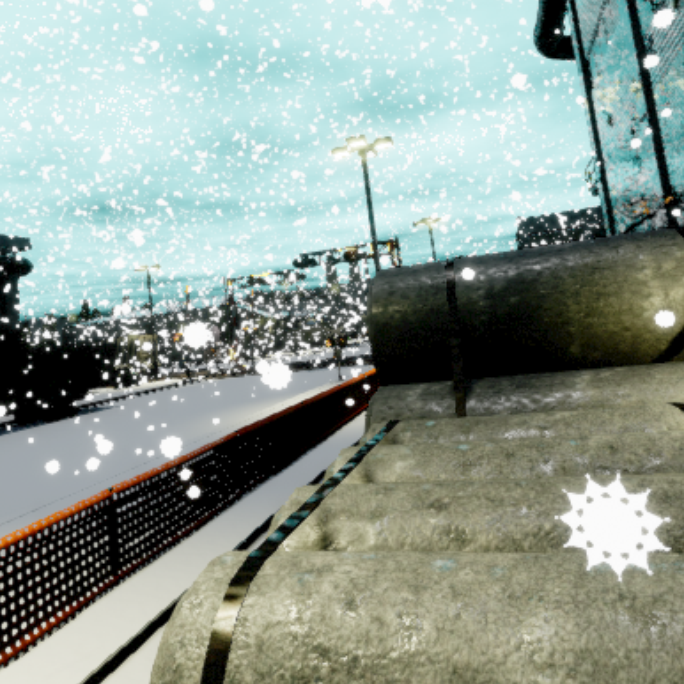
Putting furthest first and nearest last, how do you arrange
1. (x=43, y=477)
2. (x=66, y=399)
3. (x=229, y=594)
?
1. (x=66, y=399)
2. (x=43, y=477)
3. (x=229, y=594)

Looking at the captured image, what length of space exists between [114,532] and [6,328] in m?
32.4

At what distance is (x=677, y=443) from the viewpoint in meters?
4.02

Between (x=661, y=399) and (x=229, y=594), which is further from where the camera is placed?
(x=661, y=399)

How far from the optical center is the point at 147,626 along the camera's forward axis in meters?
6.10

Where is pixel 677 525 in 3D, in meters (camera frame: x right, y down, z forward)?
(1.60, 0.84, 2.92)

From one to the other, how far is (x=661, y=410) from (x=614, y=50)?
17088 mm

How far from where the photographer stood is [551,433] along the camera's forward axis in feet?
16.8

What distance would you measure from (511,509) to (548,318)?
5019 millimetres

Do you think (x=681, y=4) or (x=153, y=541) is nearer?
(x=153, y=541)

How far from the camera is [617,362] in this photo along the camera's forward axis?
7.79 m

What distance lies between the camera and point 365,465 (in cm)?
455

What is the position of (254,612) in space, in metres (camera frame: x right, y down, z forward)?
(-0.35, 1.04, 2.42)

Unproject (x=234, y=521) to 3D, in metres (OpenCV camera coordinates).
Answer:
(-1.64, 2.62, 9.00)

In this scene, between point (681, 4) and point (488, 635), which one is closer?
point (488, 635)

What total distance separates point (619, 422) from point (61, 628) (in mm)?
5811

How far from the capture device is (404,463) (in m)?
4.47

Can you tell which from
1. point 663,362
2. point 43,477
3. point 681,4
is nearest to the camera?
point 663,362

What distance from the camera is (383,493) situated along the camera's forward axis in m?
3.56

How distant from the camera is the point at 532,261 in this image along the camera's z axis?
317 inches

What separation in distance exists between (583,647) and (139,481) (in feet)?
21.4

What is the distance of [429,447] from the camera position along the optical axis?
461 centimetres

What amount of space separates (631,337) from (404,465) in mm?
4604
